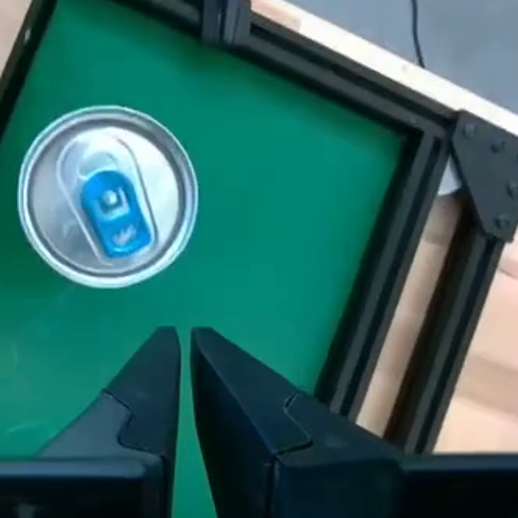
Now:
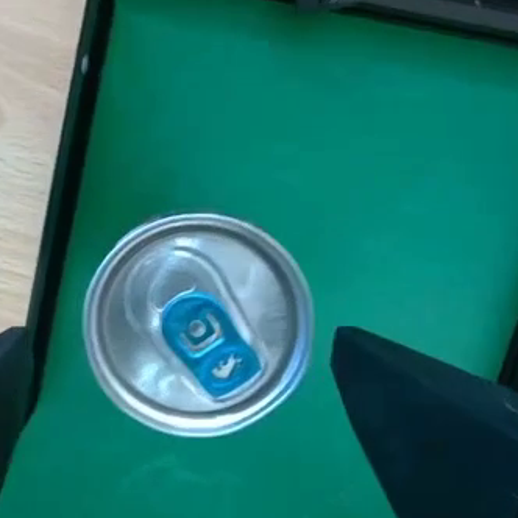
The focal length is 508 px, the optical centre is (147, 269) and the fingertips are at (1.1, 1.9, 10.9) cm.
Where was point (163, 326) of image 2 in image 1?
[83, 190]
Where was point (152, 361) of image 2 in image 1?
[67, 221]
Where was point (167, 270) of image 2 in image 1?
[95, 149]
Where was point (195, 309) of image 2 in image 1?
[112, 181]
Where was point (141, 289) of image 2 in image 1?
[72, 159]
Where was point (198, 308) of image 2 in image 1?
[115, 181]
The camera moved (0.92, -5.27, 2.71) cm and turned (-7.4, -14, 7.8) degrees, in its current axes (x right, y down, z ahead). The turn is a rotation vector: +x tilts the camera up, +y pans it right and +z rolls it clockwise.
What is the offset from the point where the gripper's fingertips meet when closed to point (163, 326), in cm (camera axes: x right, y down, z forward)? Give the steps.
In image 1: (83, 190)
Lens distortion: small
Without the rotation = (83, 190) rotated by (7.4, 14, -7.8) degrees = (192, 123)
Shift in y = 123 − 326 = -203 px
Pixels from centre = 123 − 269 = -146 px
Depth = (focal length × move down − pixels from centre × move ahead) ÷ shift = (508 × (-5.27) − (-146) × 2.71) ÷ (-203) = (-2677.16 − (-395.66)) ÷ (-203) = -2281.5 ÷ (-203) = 11.2 cm
Right of the camera = (x − centre x) × depth ÷ focal length = (163 − 147) × 11.2 ÷ 508 = 0.4 cm
Down from the camera = (y − centre y) × depth ÷ focal length = (326 − 269) × 11.2 ÷ 508 = 1.3 cm
From the fingertips = (right, down, depth) − fingertips = (0.4, 1.3, 11.2) − (1.1, 1.9, 10.9) = (-0.7, -0.6, 0.3) cm
Would the fingertips close on that exact spot? yes
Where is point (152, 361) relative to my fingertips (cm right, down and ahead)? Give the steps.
In image 1: (67, 221)
Lens distortion: small
Without the rotation = (67, 221) rotated by (7.4, 14, -7.8) degrees = (181, 157)
Shift in y = 157 − 361 = -204 px
Pixels from centre = 157 − 269 = -112 px
Depth = (focal length × move down − pixels from centre × move ahead) ÷ shift = (508 × (-5.27) − (-112) × 2.71) ÷ (-204) = (-2677.16 − (-303.52)) ÷ (-204) = -2373.64 ÷ (-204) = 11.6 cm
Right of the camera = (x − centre x) × depth ÷ focal length = (152 − 147) × 11.6 ÷ 508 = 0.1 cm
Down from the camera = (y − centre y) × depth ÷ focal length = (361 − 269) × 11.6 ÷ 508 = 2.1 cm
From the fingertips = (right, down, depth) − fingertips = (0.1, 2.1, 11.6) − (1.1, 1.9, 10.9) = (-1.0, 0.2, 0.7) cm
Would the fingertips close on that exact spot? maybe
